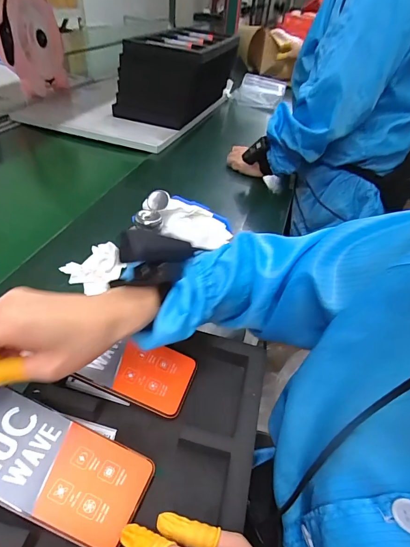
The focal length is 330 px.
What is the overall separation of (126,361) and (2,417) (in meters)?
0.118

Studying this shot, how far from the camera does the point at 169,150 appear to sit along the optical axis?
96.2 centimetres

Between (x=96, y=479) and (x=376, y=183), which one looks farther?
(x=376, y=183)

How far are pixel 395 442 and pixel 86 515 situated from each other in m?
0.234

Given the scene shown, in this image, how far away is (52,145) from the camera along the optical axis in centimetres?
100.8

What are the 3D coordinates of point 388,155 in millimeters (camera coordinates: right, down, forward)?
(404, -247, 782)

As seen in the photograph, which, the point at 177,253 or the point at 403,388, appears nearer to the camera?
the point at 403,388

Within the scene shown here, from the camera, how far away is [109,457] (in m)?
0.262

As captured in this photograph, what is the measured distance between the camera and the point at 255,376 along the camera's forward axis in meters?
0.340

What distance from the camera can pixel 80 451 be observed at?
0.259 m

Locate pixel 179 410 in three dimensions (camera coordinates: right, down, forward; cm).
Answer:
(-2.6, 14.1, 31.5)

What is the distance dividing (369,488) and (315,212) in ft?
2.510

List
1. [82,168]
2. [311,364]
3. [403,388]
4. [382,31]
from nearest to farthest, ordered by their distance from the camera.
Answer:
[403,388] < [311,364] < [382,31] < [82,168]

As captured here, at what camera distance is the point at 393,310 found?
9.88 inches

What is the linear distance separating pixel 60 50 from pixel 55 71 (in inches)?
2.82

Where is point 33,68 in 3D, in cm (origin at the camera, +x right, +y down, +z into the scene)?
(-50.2, -57.6, 109.2)

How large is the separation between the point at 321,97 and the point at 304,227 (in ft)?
1.064

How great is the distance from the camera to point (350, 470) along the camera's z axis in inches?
8.30

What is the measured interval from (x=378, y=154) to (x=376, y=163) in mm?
20

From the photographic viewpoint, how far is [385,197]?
0.873 metres

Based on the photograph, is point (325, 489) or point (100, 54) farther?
point (100, 54)

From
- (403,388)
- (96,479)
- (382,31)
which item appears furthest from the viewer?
(382,31)

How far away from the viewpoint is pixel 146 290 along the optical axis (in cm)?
30.1
